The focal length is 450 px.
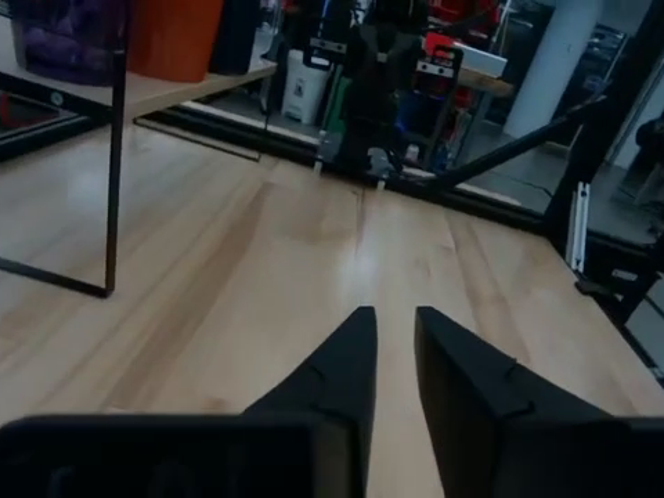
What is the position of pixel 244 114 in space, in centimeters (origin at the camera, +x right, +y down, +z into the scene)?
(-15.6, -24.1, 81.2)

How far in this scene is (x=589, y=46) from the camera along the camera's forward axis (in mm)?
3712

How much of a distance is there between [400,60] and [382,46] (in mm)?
31

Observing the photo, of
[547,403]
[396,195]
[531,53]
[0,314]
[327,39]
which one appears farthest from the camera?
[531,53]

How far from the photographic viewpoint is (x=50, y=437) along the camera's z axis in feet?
0.12

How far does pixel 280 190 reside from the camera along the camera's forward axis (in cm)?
61.9

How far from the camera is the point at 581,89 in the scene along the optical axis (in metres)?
3.83

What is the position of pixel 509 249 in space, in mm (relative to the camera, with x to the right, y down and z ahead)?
(267, 1, 655)

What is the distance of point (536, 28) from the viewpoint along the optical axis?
3.75 m

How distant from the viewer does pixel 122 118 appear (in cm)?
28.8

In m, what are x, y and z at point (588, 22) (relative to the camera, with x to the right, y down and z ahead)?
(2.189, -1.930, 3.672)

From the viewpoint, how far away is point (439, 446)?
81mm

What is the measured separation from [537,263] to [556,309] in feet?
0.41

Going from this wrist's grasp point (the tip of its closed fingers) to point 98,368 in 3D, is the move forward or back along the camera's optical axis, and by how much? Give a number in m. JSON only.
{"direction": "forward", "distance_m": 0.179}

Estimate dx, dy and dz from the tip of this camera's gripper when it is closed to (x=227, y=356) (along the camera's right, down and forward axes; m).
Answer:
(-0.091, 0.057, 0.215)

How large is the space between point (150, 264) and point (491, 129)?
405.0 centimetres

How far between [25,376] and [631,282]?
84.4 centimetres

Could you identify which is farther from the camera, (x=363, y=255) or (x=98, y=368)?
(x=363, y=255)

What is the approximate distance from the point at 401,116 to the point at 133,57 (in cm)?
47.1

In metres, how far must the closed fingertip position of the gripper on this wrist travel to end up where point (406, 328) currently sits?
0.31

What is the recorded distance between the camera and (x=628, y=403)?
1.296 feet

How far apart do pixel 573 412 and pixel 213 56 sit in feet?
1.52

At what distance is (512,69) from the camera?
3.89 meters

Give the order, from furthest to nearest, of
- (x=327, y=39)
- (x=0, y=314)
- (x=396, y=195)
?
(x=396, y=195), (x=327, y=39), (x=0, y=314)

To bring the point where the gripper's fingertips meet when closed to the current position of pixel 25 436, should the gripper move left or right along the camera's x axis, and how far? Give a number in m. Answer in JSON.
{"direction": "left", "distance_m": 0.040}

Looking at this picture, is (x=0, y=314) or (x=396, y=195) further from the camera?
(x=396, y=195)

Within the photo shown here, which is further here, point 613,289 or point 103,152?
point 613,289
